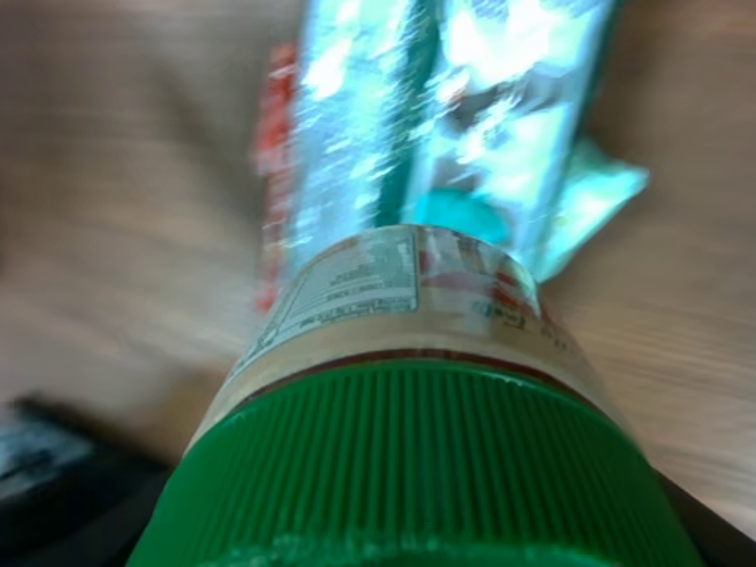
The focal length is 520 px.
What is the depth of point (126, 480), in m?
0.423
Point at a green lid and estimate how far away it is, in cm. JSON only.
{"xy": [412, 462], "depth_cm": 5.5}
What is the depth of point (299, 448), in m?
0.059
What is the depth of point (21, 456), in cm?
48.9
